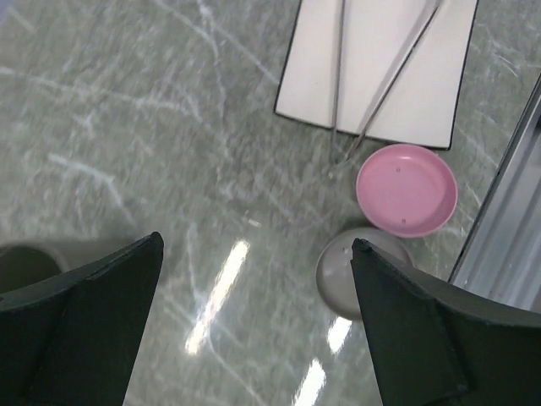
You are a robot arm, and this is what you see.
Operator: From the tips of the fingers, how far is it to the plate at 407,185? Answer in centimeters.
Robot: Approximately 31 cm.
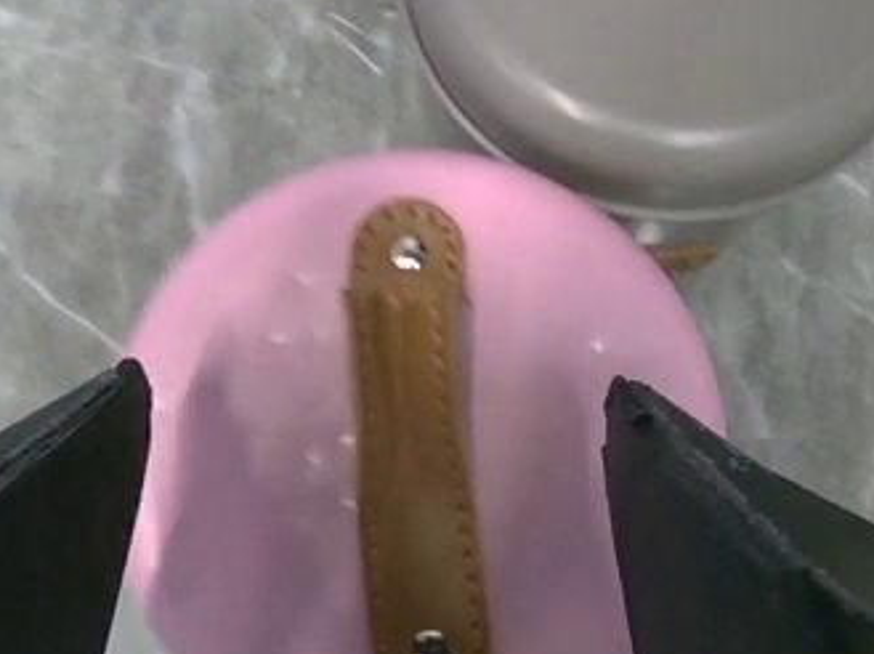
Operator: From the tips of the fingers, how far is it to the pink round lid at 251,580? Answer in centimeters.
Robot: Approximately 4 cm.
